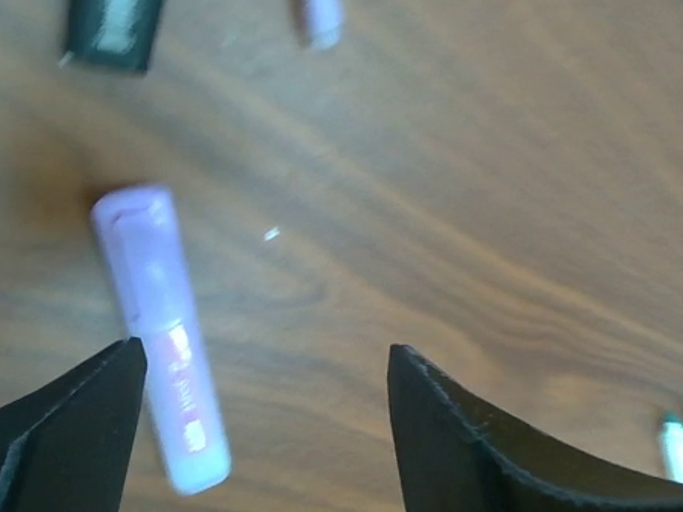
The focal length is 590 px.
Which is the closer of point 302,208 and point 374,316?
point 302,208

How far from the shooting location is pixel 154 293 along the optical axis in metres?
0.184

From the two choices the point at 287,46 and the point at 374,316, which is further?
the point at 374,316

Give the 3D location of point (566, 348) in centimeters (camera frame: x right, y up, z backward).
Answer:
(11.4, -4.7, -31.0)

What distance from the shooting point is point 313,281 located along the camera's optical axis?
227 mm

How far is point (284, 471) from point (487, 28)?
197 mm

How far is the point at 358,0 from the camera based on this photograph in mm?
199

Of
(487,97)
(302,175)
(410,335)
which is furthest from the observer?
(410,335)

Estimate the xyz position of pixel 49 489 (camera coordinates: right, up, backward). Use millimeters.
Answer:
(-44, -35, -85)

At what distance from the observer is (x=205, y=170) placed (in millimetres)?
194

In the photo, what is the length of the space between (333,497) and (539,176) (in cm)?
17.0

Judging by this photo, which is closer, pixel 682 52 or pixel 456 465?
pixel 456 465

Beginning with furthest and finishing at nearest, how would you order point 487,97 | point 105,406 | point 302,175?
1. point 487,97
2. point 302,175
3. point 105,406

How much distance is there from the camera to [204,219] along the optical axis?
199mm

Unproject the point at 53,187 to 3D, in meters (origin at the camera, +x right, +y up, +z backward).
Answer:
(-0.088, 0.021, -0.174)

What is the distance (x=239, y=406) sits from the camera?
9.09 inches

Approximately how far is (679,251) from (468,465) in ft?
0.958

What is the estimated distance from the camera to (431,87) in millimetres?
223

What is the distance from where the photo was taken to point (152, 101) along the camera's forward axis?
0.588 ft

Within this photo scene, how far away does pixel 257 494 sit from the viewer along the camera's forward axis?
250mm

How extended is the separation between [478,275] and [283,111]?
0.118 meters

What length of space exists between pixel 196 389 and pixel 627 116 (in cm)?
22.1

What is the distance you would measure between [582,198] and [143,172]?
196 millimetres
